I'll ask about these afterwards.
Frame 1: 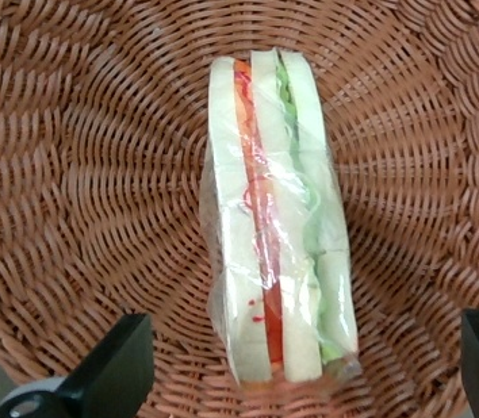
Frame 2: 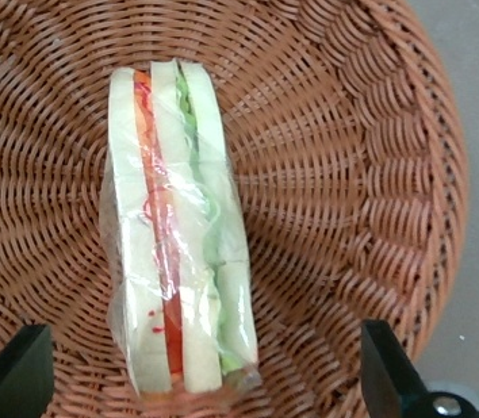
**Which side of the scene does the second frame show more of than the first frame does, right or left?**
right

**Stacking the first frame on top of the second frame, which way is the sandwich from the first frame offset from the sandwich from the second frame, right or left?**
right

